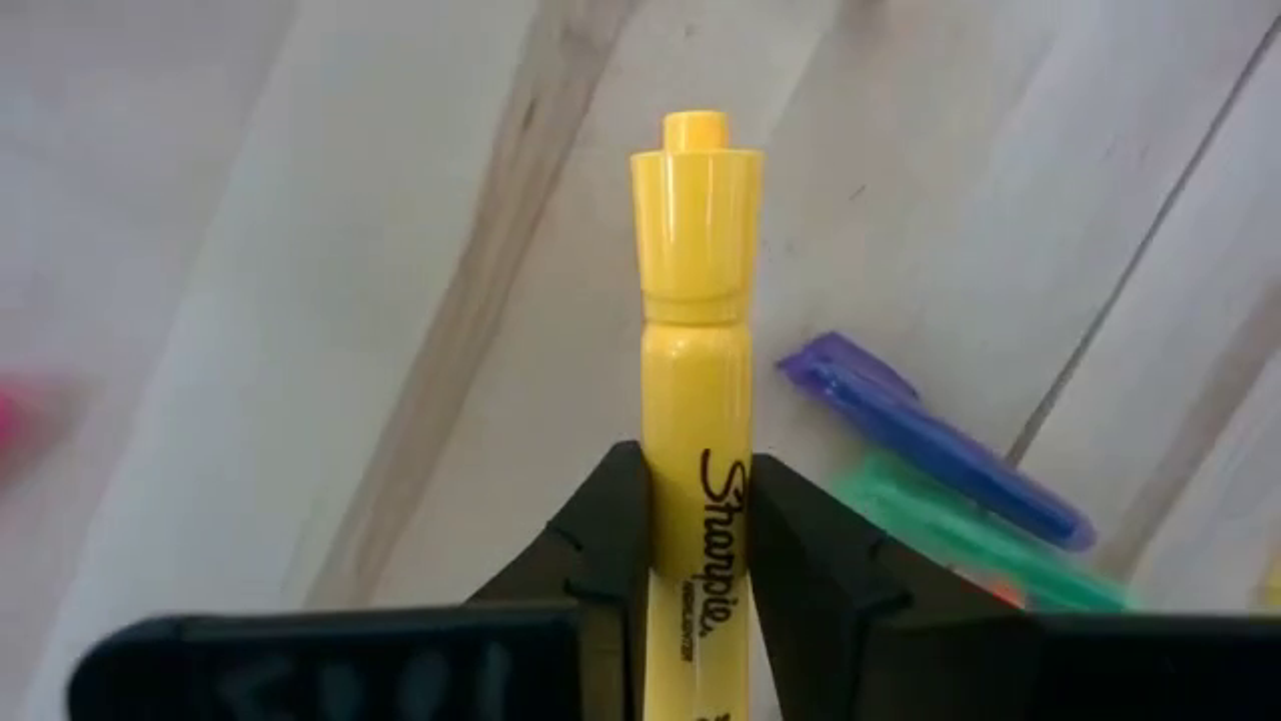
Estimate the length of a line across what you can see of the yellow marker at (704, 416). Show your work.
Physical size ≈ 1.5 cm
Endpoints: (643, 416), (749, 416)
Size in the image = 749 - 643 = 106 px
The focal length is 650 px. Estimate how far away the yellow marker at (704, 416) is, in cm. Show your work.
Depth = focal length * physical size / size in the image = 650 * 1.5 / 106 = 9.2 cm
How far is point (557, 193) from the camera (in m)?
0.123
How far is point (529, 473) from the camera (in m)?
0.131
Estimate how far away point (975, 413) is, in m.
0.141
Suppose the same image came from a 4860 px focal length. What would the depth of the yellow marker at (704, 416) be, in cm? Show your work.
Depth = focal length * physical size / size in the image = 4860 * 1.5 / 106 = 68.8 cm
